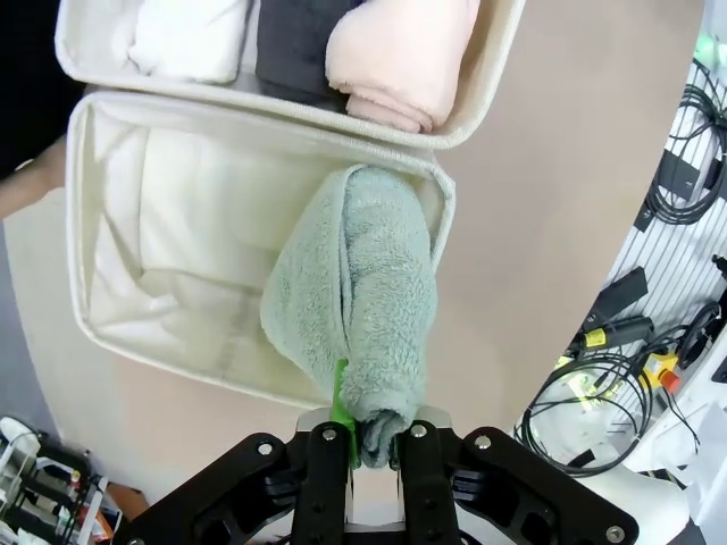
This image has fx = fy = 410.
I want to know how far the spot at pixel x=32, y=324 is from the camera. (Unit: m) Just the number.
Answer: 1.49
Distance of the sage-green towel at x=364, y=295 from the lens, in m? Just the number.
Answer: 0.15
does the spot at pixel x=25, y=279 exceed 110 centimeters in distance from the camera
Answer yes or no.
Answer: Yes.
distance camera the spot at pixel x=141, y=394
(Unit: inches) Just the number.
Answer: 66
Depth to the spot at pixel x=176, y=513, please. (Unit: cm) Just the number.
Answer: 8
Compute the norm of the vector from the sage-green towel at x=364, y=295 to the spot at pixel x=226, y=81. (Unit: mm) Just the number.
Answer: 228
